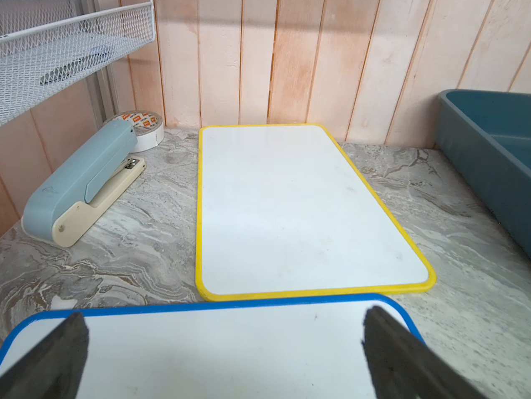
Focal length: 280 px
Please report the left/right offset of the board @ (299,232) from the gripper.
Probably 7.5 cm right.
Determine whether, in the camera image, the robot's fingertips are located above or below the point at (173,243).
In the camera image, the robot's fingertips are below the point at (173,243).
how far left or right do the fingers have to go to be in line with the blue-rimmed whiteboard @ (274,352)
Should be 3.4 cm right.
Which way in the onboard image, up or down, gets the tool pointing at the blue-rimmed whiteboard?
It has to go down to point at the blue-rimmed whiteboard.
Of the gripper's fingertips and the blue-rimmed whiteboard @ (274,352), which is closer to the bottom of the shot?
The blue-rimmed whiteboard @ (274,352) is closer to the bottom edge than the gripper's fingertips.
